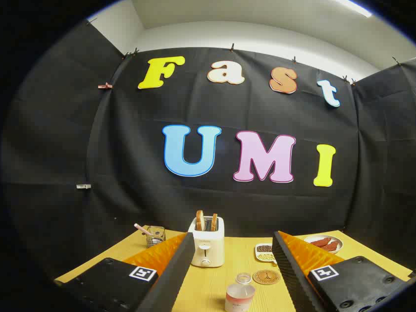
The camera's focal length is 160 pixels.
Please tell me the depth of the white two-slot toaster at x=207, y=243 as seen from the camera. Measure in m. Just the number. 0.423
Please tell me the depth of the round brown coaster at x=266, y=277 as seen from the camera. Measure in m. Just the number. 0.339
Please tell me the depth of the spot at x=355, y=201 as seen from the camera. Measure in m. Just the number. 0.778
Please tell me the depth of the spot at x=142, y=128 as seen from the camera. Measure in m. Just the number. 0.844
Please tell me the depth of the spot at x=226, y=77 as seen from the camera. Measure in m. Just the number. 0.907
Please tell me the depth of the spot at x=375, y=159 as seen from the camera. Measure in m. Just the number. 0.672
